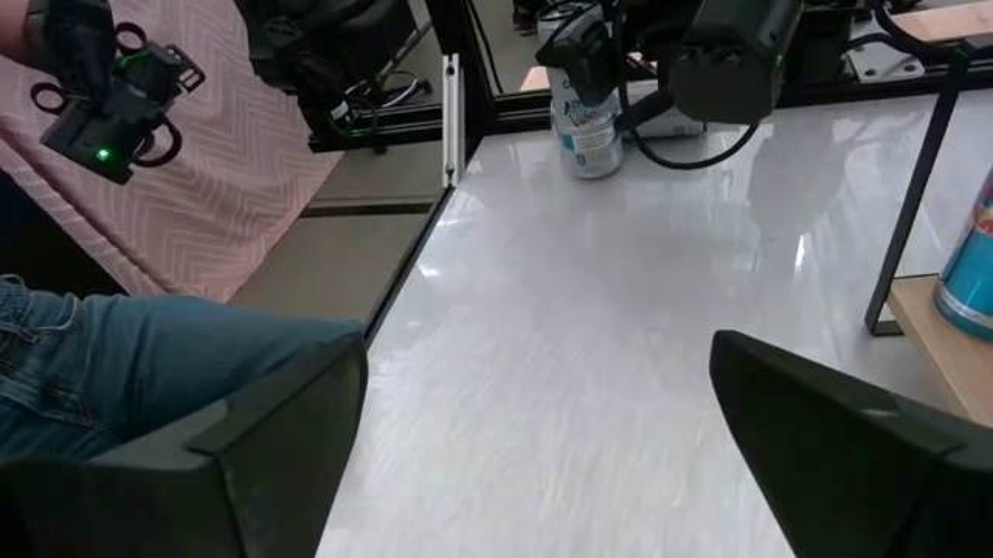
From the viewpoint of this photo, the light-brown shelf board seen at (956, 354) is 250 mm away.
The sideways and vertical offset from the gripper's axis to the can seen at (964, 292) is 221 mm to the right and 37 mm down.
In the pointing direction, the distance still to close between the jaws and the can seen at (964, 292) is 133 mm.
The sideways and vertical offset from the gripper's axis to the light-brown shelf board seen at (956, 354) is 221 mm to the right and 67 mm down.
